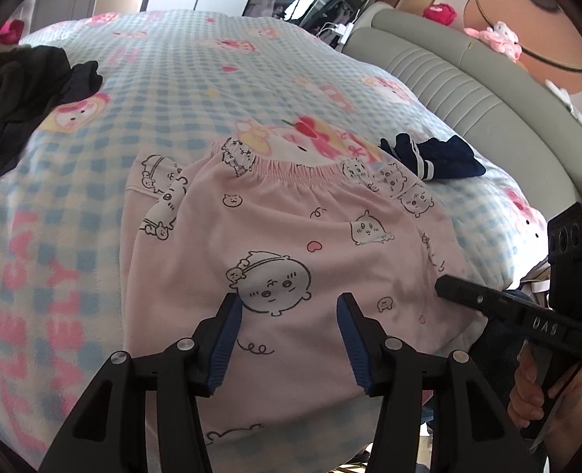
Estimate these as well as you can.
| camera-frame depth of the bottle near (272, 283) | not found |
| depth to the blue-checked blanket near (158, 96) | 23.0cm |
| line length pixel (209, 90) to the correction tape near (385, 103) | correction tape not visible |
